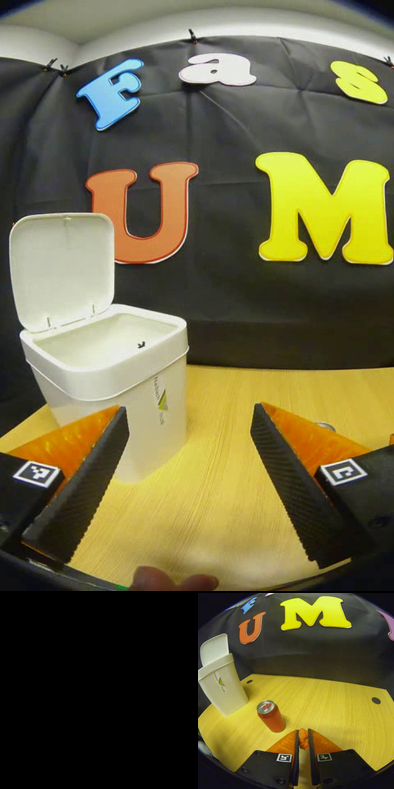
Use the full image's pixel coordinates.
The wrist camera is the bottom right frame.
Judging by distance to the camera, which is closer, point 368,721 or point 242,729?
point 368,721

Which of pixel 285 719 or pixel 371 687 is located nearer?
pixel 285 719

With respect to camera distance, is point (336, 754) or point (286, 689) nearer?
point (336, 754)

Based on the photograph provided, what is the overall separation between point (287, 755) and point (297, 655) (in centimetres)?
48.4

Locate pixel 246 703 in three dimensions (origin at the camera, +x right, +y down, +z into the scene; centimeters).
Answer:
(-24.9, 6.7, 38.4)

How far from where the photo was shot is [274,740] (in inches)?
8.90

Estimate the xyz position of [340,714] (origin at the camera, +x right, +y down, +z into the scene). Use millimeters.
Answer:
(166, 99, 285)

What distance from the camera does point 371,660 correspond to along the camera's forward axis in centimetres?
29.4

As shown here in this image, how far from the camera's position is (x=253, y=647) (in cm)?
49.6

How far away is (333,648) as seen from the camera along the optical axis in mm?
349

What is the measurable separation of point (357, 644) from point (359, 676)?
0.694 ft

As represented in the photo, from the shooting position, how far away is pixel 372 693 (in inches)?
13.82

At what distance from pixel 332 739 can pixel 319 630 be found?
504mm

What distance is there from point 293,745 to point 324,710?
10.01 inches

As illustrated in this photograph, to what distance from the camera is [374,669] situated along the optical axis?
1.033ft

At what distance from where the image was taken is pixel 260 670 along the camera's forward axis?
2.103ft

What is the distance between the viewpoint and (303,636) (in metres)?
0.36
